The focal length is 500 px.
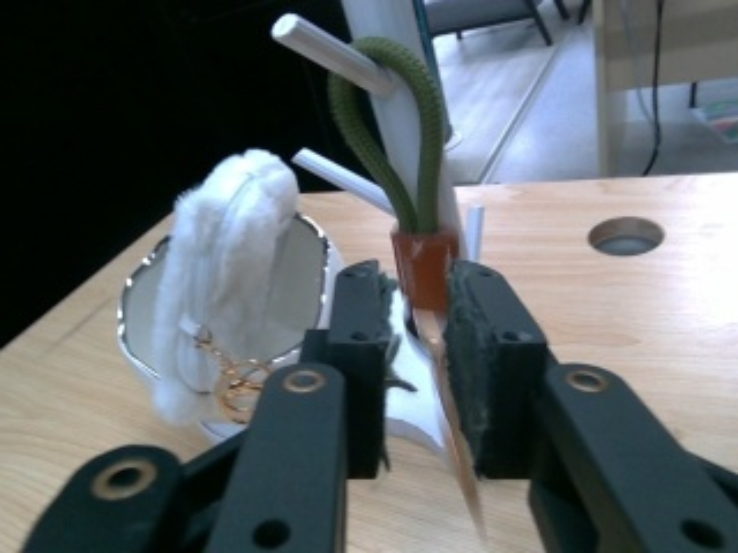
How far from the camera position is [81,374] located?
16.90 inches

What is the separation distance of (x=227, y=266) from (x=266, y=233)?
2.6 centimetres

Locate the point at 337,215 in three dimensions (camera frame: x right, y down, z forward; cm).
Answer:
(-3.2, -6.3, 52.0)

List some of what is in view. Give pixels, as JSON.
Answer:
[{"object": "white pegged stand", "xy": [395, 104]}, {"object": "small gold ring charm", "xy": [234, 385]}]

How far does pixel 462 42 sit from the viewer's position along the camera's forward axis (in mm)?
3479

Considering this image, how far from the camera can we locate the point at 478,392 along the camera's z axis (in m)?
0.081

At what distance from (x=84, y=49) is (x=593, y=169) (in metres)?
1.501

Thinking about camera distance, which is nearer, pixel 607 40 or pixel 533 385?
pixel 533 385

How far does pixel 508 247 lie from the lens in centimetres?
39.0

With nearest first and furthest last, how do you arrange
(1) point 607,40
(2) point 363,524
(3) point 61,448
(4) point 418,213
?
(4) point 418,213 < (2) point 363,524 < (3) point 61,448 < (1) point 607,40

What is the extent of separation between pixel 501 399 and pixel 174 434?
314 mm

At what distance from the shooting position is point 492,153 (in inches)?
78.58

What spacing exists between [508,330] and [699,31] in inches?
56.49

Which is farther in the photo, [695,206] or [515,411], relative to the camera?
[695,206]

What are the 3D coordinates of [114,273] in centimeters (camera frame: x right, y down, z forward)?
(-29.1, -0.4, 57.4)

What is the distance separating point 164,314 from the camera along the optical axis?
8.84 inches

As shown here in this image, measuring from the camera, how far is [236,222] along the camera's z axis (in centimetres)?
22.7

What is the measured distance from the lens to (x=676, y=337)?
0.277 m
